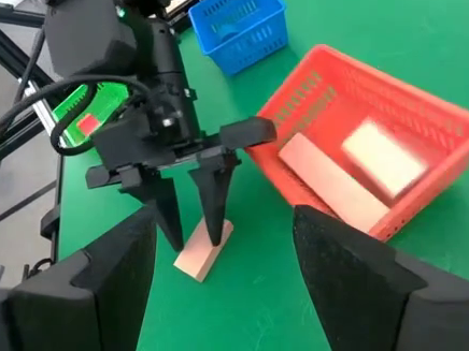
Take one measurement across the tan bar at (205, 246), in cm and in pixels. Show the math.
Real span ≈ 3.1 cm
Edge pixels: (190, 237), (218, 254)
Span in the image = √((218 − 190)² + (254 − 237)²) = 33 px
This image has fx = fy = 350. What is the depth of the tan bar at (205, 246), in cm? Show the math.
Depth = focal length × real span ÷ span in the image = 350 × 3.1 ÷ 33 = 32.9 cm
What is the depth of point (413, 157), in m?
0.256
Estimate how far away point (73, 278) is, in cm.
6.1
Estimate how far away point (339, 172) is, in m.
0.289
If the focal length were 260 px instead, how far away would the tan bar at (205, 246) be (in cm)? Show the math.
Depth = focal length × real span ÷ span in the image = 260 × 3.1 ÷ 33 = 24.4 cm
